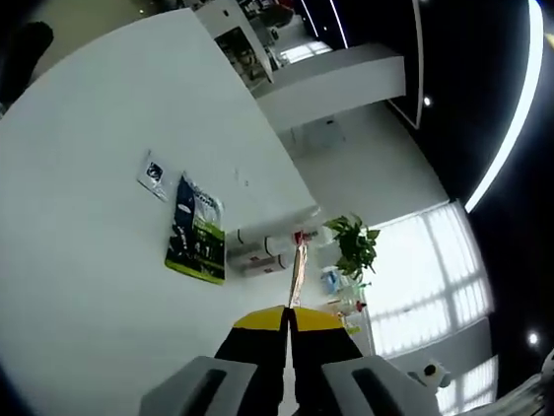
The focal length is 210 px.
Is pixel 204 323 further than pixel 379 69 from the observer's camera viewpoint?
No

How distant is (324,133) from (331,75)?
122.0cm

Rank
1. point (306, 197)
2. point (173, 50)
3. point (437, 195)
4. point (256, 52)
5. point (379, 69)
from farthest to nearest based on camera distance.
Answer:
point (437, 195), point (379, 69), point (256, 52), point (306, 197), point (173, 50)

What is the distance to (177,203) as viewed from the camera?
272 millimetres

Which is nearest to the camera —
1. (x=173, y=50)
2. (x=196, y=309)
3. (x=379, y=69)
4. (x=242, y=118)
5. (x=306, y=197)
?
(x=196, y=309)

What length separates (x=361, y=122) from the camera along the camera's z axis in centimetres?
323.1

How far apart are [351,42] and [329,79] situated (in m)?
2.585

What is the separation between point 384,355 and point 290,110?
133.38 inches

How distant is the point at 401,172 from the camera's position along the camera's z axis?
2.635 metres

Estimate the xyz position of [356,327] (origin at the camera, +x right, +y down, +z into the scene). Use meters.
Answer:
(0.448, 0.687, 0.989)

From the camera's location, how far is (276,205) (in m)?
0.705

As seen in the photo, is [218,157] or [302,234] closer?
[302,234]

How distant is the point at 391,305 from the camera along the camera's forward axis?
2.040 meters

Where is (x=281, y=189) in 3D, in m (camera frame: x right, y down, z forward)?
(0.018, -0.073, 0.835)

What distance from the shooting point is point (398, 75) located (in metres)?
2.062

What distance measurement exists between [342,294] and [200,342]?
3.750 ft

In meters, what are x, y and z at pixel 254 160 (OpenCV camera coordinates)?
(-0.071, -0.152, 0.648)

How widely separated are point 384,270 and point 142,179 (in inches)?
104.57

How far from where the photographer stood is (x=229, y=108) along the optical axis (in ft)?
1.877

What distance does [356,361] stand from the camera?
53mm

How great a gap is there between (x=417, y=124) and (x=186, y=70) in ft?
11.384

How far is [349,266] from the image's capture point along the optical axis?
1.102m

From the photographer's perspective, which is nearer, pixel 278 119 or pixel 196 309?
pixel 196 309
